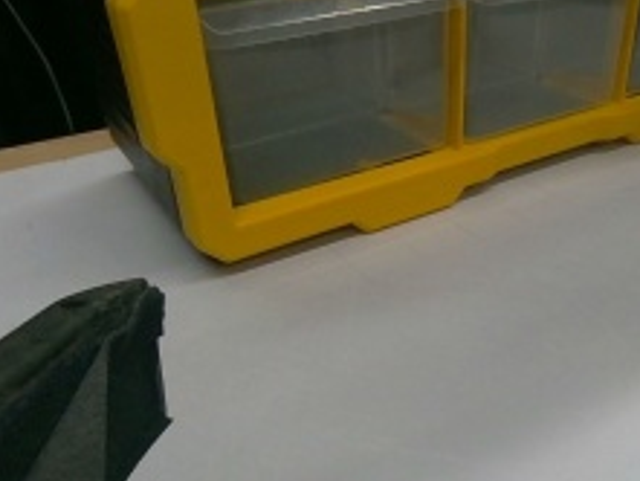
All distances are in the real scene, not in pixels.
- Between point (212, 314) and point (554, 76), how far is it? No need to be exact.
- 0.22 meters.
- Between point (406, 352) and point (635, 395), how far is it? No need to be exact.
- 0.08 meters.
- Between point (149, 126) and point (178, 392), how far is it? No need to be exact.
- 0.09 meters.
